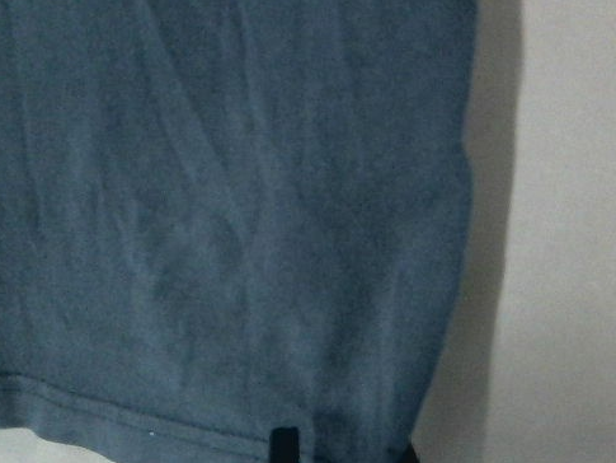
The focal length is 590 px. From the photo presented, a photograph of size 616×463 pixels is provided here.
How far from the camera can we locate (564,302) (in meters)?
0.124

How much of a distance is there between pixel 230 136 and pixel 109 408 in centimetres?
9.3

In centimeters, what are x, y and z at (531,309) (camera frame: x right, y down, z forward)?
(4.8, 1.7, 12.7)

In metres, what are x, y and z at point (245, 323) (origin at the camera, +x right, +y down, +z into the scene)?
(-0.016, 0.024, 0.150)

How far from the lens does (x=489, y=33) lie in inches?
4.75

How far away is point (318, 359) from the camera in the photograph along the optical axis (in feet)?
0.462

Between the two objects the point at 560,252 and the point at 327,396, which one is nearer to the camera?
the point at 560,252

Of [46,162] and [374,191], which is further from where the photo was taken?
[46,162]

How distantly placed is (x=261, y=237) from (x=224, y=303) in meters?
0.022

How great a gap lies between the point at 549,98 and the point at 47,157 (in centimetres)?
12.9

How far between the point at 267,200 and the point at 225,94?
0.027 meters

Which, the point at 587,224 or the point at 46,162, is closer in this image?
the point at 587,224

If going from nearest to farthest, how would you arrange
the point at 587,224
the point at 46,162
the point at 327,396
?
1. the point at 587,224
2. the point at 327,396
3. the point at 46,162

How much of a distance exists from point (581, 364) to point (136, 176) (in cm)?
11.4

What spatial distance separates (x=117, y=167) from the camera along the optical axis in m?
0.153

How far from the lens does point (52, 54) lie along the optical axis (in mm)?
155

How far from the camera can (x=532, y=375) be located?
129 millimetres

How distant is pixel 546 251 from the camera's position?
0.124m

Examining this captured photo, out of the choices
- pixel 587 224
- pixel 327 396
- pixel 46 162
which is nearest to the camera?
pixel 587 224

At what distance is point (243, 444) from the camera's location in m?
0.157

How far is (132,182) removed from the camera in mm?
153

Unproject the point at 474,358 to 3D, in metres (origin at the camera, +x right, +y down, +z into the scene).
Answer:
(0.038, 0.029, 0.133)

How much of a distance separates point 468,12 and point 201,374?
109 millimetres
